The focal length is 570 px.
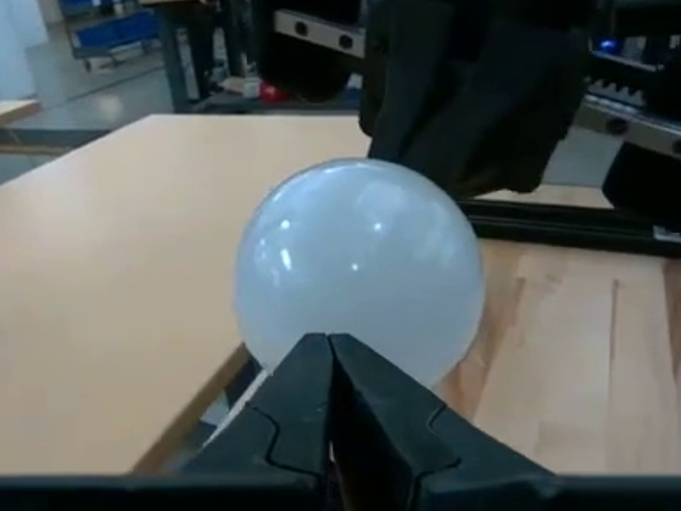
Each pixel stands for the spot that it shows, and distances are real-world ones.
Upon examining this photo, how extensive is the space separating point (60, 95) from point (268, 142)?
4.568 meters

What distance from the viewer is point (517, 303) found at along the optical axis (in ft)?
1.891

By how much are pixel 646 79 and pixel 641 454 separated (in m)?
0.312

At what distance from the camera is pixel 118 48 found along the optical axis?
16.604 ft

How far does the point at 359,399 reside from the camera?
3.13 inches

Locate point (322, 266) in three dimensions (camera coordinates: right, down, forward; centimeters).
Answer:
(-0.4, 0.3, 13.2)

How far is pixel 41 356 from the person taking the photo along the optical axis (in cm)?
54.2

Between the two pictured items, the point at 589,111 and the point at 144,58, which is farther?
the point at 144,58

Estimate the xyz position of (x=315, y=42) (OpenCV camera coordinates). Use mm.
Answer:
(-10, -86, 229)

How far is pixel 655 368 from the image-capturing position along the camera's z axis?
486 mm

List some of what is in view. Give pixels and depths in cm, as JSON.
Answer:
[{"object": "bulb", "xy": [361, 280], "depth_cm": 13.2}]

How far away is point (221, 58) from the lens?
3.215 meters

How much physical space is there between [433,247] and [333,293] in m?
0.027

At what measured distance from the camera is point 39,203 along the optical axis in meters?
0.907

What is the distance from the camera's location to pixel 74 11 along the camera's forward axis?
5.108m

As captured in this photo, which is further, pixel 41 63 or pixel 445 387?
pixel 41 63

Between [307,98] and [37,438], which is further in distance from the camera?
[37,438]

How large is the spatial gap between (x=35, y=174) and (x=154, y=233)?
44.8 cm
